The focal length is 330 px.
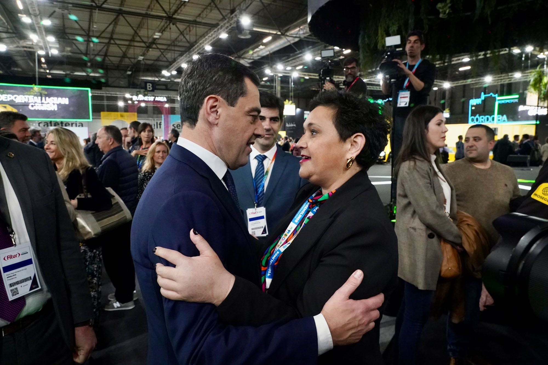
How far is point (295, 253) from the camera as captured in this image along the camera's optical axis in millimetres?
1073

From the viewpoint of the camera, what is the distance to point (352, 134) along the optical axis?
4.26ft

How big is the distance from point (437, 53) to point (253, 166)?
245 cm

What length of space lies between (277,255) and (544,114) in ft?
51.4

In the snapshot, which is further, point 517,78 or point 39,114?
point 39,114

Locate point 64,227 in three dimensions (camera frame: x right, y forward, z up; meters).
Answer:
(-0.88, 1.39, -0.19)

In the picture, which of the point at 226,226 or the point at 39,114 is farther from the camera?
the point at 39,114

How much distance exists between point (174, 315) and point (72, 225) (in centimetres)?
88

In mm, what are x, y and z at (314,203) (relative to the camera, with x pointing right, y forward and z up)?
(160, 1324, -84)

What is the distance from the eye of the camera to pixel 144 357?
2.59m

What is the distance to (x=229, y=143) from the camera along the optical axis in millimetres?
1071

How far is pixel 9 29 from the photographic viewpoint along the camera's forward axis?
1122 cm

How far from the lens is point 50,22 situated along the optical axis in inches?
400

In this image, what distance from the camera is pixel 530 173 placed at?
1062cm

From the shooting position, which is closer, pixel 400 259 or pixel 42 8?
pixel 400 259

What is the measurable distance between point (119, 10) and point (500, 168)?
37.7 ft

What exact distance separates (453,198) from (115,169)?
3055 mm

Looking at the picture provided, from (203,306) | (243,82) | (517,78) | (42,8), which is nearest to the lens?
(203,306)

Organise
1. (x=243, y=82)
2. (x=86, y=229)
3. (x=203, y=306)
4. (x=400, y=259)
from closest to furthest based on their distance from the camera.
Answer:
(x=203, y=306) → (x=243, y=82) → (x=400, y=259) → (x=86, y=229)

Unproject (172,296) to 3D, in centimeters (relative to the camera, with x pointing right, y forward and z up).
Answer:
(-24, 77, -27)

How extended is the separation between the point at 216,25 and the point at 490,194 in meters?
12.3

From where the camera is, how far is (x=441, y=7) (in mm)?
2686

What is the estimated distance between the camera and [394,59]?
2838 millimetres
